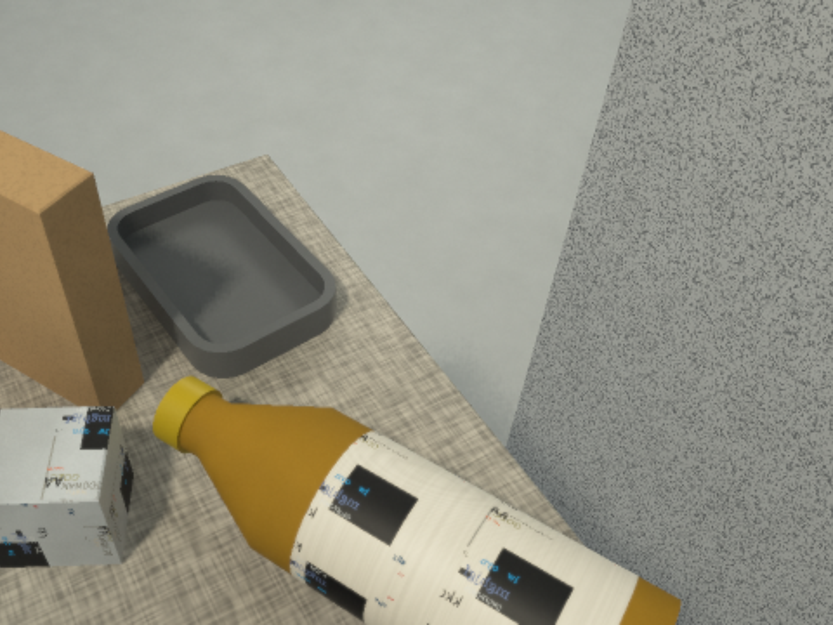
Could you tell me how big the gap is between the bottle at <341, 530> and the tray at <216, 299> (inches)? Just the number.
1.2
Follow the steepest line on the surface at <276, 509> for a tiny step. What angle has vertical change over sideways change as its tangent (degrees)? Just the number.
50
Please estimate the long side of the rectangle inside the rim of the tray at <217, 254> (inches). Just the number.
4.4
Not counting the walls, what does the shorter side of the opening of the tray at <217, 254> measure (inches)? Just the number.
2.8
